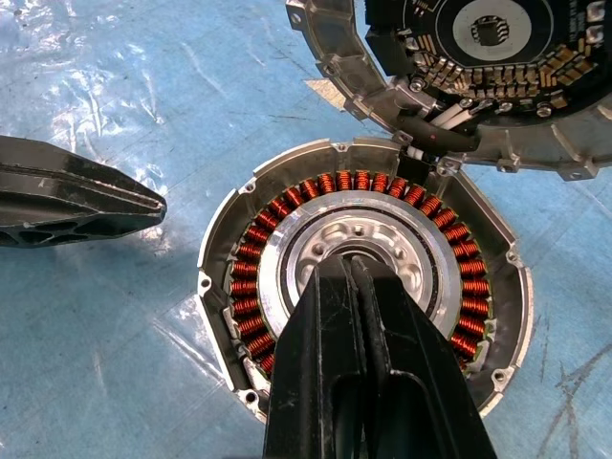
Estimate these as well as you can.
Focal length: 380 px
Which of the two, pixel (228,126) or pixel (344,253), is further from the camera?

Pixel (228,126).

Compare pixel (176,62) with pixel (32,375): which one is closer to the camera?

Pixel (32,375).

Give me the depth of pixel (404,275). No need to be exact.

5 inches.

